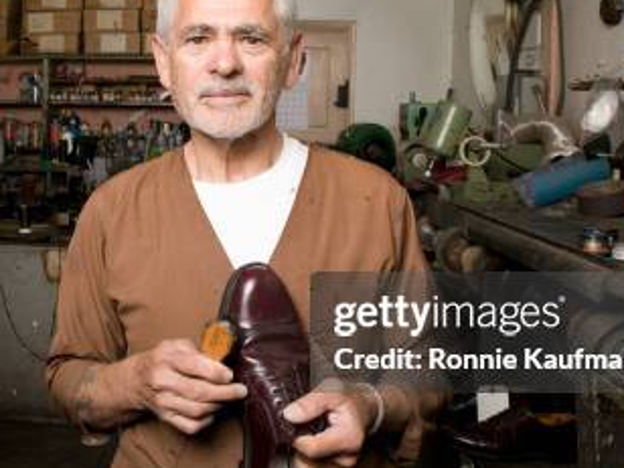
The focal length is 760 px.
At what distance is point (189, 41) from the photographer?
3.68 ft

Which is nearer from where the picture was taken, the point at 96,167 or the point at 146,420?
the point at 146,420

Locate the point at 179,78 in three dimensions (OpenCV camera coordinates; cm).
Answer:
(-20, -24, 114)

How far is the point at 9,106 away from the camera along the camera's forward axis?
5.51 m

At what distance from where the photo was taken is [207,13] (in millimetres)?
1096

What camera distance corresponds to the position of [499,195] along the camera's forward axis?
9.15ft

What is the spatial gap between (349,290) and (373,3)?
5140 mm

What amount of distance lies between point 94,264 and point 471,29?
3775mm

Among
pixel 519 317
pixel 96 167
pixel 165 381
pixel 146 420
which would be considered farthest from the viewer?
pixel 96 167

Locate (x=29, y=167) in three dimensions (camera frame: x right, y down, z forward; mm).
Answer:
(-1691, -398, 4393)

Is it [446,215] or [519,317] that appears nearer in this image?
[519,317]

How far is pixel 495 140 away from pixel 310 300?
2.48 meters

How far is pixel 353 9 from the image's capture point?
5903 millimetres

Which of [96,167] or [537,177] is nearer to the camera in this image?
[537,177]

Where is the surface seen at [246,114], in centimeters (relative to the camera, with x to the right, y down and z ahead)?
(-10, -18, 113)

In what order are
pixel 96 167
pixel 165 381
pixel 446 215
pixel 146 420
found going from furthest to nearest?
pixel 96 167, pixel 446 215, pixel 146 420, pixel 165 381

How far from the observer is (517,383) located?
1.53 m

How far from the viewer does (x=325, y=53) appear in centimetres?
607

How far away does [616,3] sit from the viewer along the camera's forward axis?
3301 mm

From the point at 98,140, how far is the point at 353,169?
13.7 ft

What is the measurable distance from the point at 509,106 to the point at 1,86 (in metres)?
3.84

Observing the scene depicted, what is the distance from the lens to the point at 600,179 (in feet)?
8.42

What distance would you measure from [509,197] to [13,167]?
2941 millimetres
